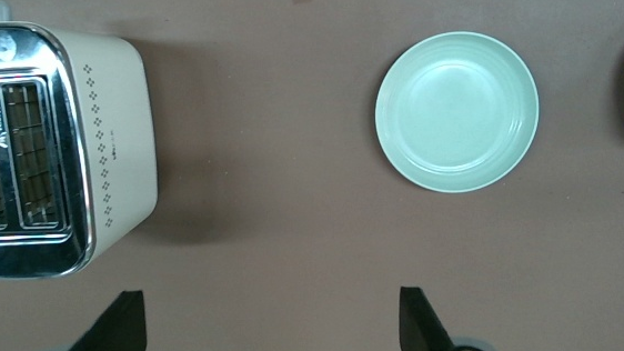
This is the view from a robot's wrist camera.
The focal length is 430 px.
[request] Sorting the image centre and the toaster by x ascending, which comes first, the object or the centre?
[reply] the object
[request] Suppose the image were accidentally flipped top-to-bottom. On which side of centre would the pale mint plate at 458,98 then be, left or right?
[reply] right
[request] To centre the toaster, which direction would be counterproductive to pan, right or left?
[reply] right
